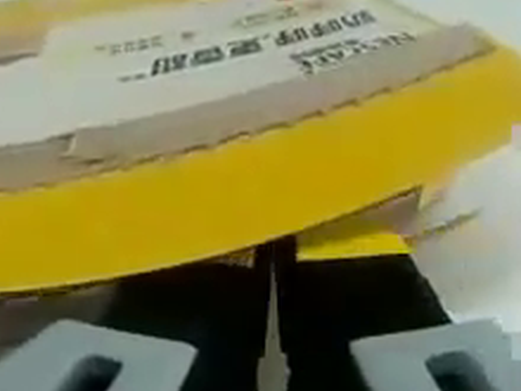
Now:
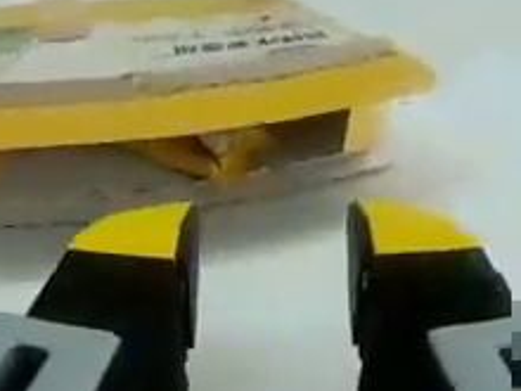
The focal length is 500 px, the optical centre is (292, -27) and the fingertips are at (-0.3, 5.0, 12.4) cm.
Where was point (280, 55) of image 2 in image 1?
[315, 66]
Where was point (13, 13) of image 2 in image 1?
out of view
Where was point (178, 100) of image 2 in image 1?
[145, 180]
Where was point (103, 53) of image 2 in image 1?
[55, 80]
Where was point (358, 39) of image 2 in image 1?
[430, 27]
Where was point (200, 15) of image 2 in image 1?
out of view
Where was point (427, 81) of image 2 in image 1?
out of view
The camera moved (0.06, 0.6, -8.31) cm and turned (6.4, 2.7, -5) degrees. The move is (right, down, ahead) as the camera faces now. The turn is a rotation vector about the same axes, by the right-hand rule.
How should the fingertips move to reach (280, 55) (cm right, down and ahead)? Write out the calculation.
Same point in image 1: (315, 66)
Lens distortion: small
Corrected for the turn = (315, 66) rotated by (-6.4, -2.7, 5) degrees = (281, 126)
Shift in y = 126 - 55 = 71 px
Pixels from centre = 126 - (-27) = 153 px
Depth = (focal length * move down - pixels from centre * move ahead) / shift = (500 * 0.6 - 153 * (-8.31)) / 71 = (300 - (-1271.43)) / 71 = 1571.43 / 71 = 22.1 cm
Right of the camera = (x - centre x) * depth / focal length = (280 - 292) * 22.1 / 500 = -0.5 cm
Down from the camera = (y - centre y) * depth / focal length = (55 - (-27)) * 22.1 / 500 = 3.6 cm
Offset = (right, down, depth) - fingertips = (-0.5, 3.6, 22.1) - (-0.3, 5.0, 12.4) = (-0.2, -1.4, 9.7) cm
Between the fingers? no
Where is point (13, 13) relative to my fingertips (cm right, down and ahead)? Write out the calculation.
Same point in image 1: out of view, so can't triangulate
Depth: about 27.4 cm
Right of the camera: about -17.3 cm
Down from the camera: about 2.4 cm
Offset = (right, down, depth) - fingertips = (-17.3, 2.4, 27.4) - (-0.3, 5.0, 12.4) = (-17.0, -2.6, 15.0) cm
Between the fingers? no
